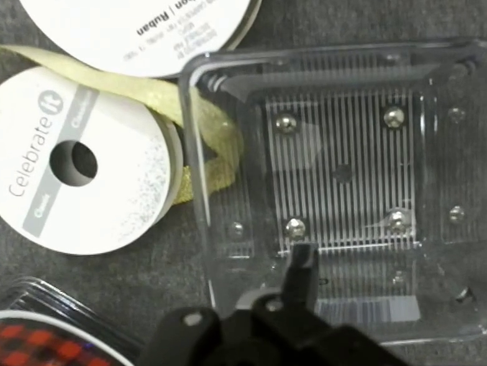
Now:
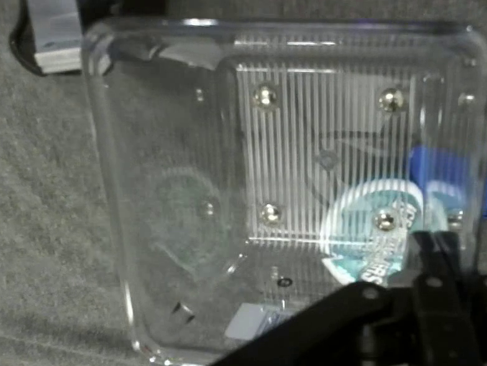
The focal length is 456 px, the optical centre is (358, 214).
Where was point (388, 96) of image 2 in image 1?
moved
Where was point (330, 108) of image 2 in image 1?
moved
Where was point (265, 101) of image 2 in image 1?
moved
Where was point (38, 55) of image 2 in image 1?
out of view
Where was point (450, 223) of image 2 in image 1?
moved
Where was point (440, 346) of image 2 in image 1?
on the gripper
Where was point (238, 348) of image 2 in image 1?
on the gripper
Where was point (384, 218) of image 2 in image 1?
moved
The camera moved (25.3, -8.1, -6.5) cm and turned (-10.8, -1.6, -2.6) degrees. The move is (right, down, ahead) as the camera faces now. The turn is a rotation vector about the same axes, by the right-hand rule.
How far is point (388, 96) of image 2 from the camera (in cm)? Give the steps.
Match in image 1: it moved, so can't triangulate
Depth ~ 19.0 cm
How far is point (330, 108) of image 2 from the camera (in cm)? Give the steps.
Match in image 1: it moved, so can't triangulate
Depth ~ 19.3 cm
